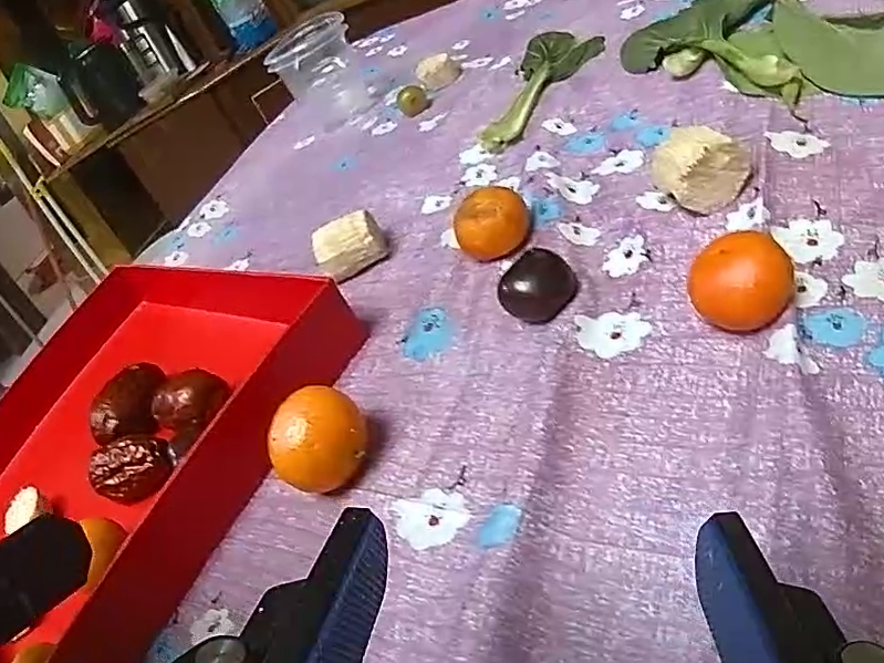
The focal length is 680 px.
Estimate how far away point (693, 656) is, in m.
0.146
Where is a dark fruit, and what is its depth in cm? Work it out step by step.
Position in the image: (538, 285)
Endpoints: (509, 314), (563, 260)
Apparent size = sqrt((563 - 509)^2 + (314 - 260)^2) = 76 px
Physical size: about 2.8 cm
Depth = focal length * physical size / apparent size = 680 * 2.8 / 76 = 25.1 cm
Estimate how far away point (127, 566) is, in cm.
19.9
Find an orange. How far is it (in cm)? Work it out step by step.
Position in the image: (741, 279)
Endpoints: (704, 318), (778, 244)
Apparent size = sqrt((778 - 704)^2 + (318 - 244)^2) = 105 px
Physical size: about 3.3 cm
Depth = focal length * physical size / apparent size = 680 * 3.3 / 105 = 21.4 cm
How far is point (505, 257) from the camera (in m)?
0.296
